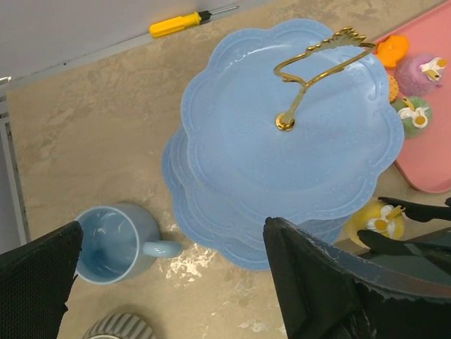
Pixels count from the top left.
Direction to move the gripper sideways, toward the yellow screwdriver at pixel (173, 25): left.
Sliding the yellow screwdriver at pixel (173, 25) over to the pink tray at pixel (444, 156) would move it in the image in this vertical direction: down.
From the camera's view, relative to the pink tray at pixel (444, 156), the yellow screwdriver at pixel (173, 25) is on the left.
